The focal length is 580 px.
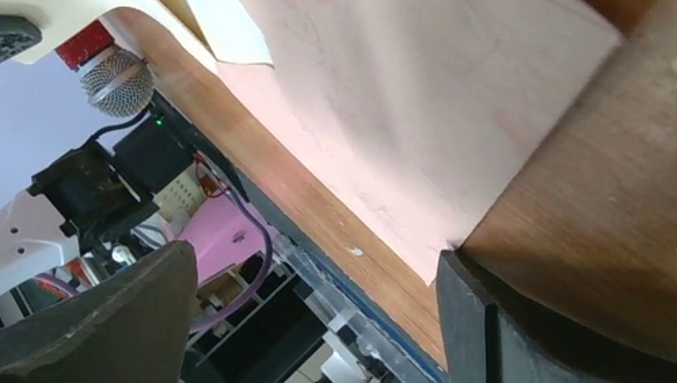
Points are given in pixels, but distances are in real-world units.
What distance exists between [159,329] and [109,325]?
26 mm

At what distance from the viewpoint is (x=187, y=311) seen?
5.54 inches

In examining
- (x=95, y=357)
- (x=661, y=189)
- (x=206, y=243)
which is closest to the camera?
(x=661, y=189)

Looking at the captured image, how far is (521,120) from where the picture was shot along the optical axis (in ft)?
0.244

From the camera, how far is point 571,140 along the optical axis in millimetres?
70

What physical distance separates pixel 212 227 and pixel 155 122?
42.4 centimetres

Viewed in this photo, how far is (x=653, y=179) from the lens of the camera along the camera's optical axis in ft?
0.208

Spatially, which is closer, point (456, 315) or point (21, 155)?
point (456, 315)

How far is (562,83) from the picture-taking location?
6.2cm

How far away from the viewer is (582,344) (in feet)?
0.267

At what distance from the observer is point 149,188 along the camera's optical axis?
0.557 m

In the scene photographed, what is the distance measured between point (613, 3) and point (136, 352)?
0.094 m

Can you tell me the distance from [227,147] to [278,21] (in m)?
0.308

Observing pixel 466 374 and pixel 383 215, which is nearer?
pixel 466 374

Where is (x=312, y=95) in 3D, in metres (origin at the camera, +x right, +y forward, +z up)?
(-0.006, 0.139, 0.023)

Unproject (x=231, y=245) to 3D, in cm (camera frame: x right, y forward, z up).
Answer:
(-17.9, 97.7, -8.9)

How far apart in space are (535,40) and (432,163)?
0.168 feet

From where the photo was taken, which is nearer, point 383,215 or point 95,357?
point 95,357

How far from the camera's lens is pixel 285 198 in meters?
0.366

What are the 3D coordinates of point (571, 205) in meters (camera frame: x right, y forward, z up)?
(0.033, 0.082, -0.002)

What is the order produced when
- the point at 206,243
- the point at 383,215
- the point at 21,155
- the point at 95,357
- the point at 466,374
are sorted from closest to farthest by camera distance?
the point at 95,357
the point at 466,374
the point at 383,215
the point at 21,155
the point at 206,243

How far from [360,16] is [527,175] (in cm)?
3.5

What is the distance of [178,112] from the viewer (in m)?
0.536
